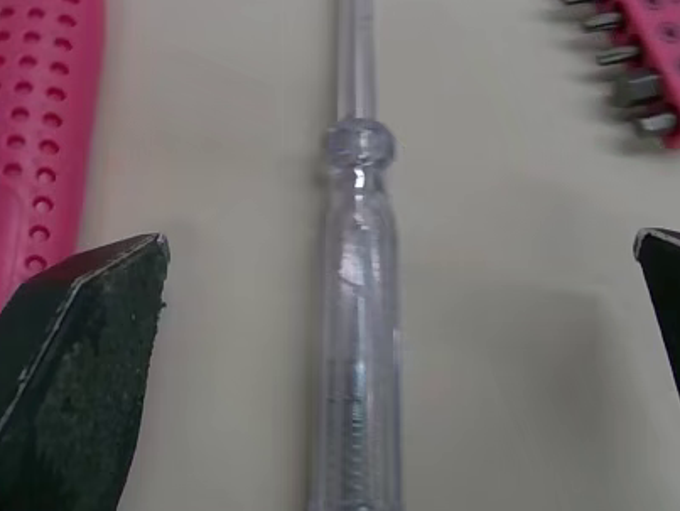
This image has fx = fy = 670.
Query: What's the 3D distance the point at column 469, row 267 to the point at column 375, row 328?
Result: ~0.7in
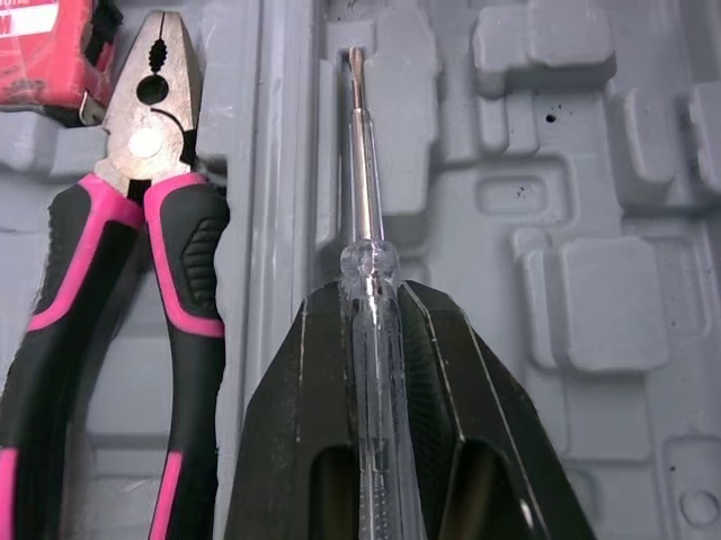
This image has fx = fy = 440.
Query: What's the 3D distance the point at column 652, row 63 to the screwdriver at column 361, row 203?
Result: ~3.4in
